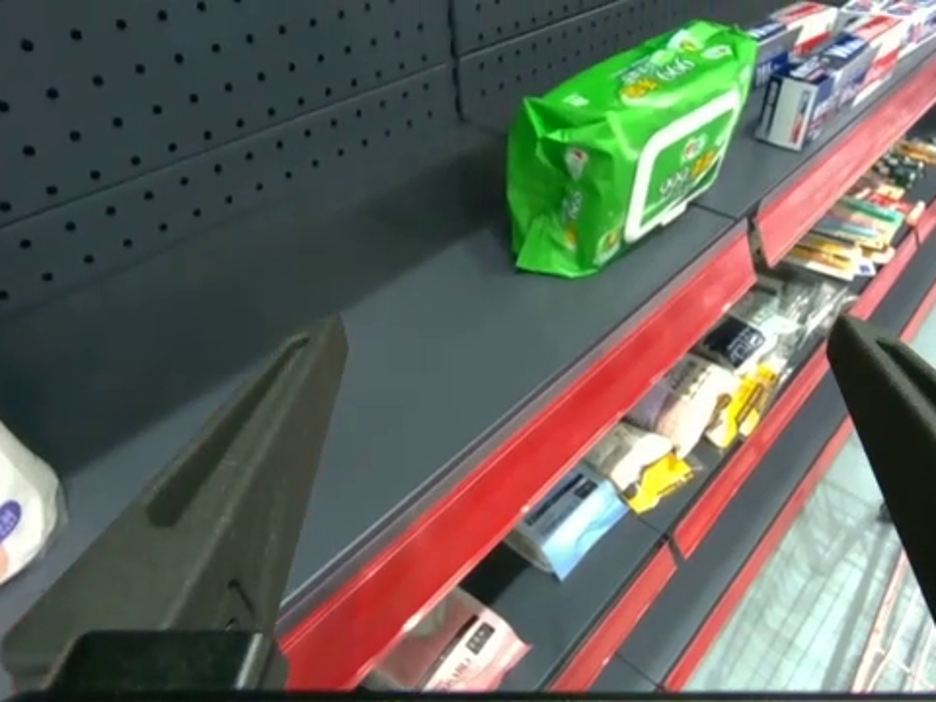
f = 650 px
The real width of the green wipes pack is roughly 10.6 centimetres.
